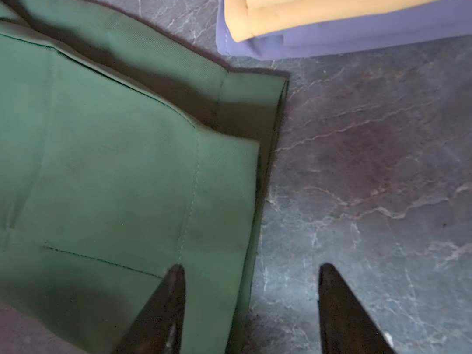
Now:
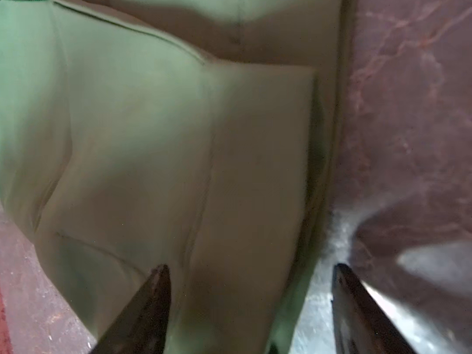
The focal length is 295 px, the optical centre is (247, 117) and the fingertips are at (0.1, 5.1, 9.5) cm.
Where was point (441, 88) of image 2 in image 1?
[358, 244]
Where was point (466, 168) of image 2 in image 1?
[366, 291]
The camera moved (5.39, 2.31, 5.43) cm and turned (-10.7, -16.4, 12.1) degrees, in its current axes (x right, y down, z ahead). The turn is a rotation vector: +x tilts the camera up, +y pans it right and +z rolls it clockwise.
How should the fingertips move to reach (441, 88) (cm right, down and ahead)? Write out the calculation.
In image 1: (358, 244)
Lens distortion: small, but non-square pixels can throw off triangulation
Depth ≈ 7.9 cm
Right of the camera = (x − centre x) × depth / focal length = (441 − 247) × 7.9 / 295 = 5.2 cm
Down from the camera = (y − centre y) × depth / focal length = (88 − 117) × 7.9 / 295 = -0.8 cm
Offset = (right, down, depth) − fingertips = (5.2, -0.8, 7.9) − (0.1, 5.1, 9.5) = (5.1, -5.9, -1.6) cm
Between the fingers? no
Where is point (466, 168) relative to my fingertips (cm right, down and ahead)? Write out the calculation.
In image 1: (366, 291)
Lens distortion: small, but non-square pixels can throw off triangulation
Depth ≈ 7.7 cm
Right of the camera = (x − centre x) × depth / focal length = (466 − 247) × 7.7 / 295 = 5.7 cm
Down from the camera = (y − centre y) × depth / focal length = (168 − 117) × 7.7 / 295 = 1.3 cm
Offset = (right, down, depth) − fingertips = (5.7, 1.3, 7.7) − (0.1, 5.1, 9.5) = (5.6, -3.8, -1.8) cm
Between the fingers? no
